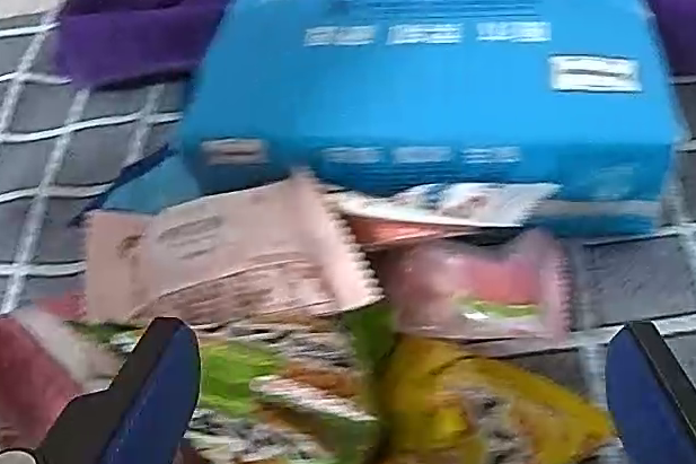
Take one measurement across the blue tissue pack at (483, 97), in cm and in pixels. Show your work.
True span ≈ 15.7 cm
Edge pixels: (191, 79), (680, 110)
Span in pixels = √((680 - 191)² + (110 - 79)²) = 490 px
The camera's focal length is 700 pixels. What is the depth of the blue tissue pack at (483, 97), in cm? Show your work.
Depth = focal length × true span / span in pixels = 700 × 15.7 / 490 = 22.4 cm
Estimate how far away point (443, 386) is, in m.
0.174
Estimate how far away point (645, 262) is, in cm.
22.4
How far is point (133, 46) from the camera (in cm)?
29.4
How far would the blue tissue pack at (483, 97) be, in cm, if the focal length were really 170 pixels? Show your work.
Depth = focal length × true span / span in pixels = 170 × 15.7 / 490 = 5.4 cm
